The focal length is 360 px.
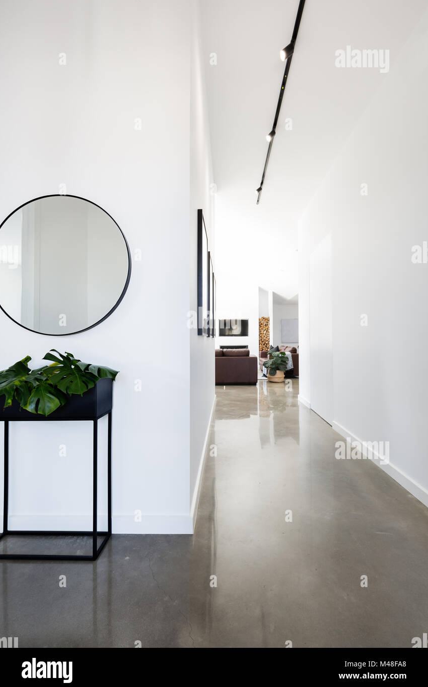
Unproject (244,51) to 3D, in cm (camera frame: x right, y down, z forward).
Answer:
(23, -220, 271)

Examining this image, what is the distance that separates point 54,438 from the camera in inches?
75.8

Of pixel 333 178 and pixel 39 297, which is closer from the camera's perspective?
pixel 39 297

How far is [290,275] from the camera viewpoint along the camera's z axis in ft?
34.9

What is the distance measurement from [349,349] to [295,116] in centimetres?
232

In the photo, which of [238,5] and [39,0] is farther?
[238,5]

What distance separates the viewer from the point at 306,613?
1304 mm

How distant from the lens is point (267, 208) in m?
5.89

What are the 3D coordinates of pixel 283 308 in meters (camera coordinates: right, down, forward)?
(3.08, -1.58, 16.02)

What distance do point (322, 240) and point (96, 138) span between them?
3354mm

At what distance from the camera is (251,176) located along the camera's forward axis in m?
4.81

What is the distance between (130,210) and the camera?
192cm

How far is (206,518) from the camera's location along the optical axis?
6.76 feet

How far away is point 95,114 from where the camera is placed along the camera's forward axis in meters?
1.93

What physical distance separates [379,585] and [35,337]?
6.55 ft

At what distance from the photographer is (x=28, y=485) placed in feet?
6.29

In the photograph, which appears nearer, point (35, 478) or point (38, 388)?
point (38, 388)

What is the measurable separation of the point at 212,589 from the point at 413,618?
2.41 ft

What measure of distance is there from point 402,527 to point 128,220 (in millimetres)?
2221

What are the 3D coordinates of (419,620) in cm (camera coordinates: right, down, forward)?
(73, 98, 127)

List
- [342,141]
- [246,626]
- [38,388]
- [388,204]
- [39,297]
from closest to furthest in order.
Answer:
[246,626] < [38,388] < [39,297] < [388,204] < [342,141]

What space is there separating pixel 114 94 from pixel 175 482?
6.85ft

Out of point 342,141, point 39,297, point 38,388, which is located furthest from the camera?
point 342,141
